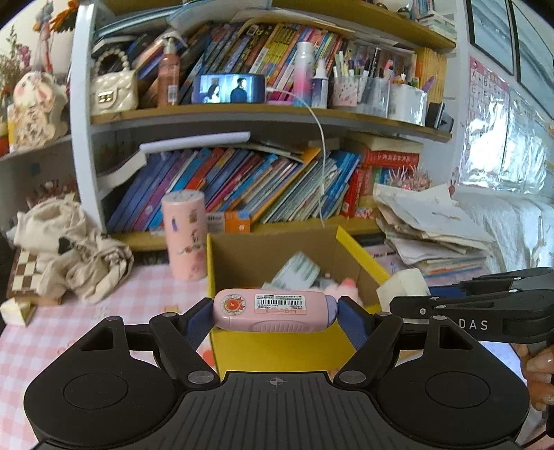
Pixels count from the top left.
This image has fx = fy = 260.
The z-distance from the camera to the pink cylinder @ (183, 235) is 44.6 cm.
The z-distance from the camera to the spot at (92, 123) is 38.1 cm.
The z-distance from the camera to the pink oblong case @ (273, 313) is 13.5 cm.
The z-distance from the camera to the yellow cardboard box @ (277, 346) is 26.4 cm.
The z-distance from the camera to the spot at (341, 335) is 28.2 cm.
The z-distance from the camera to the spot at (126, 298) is 42.4 cm.
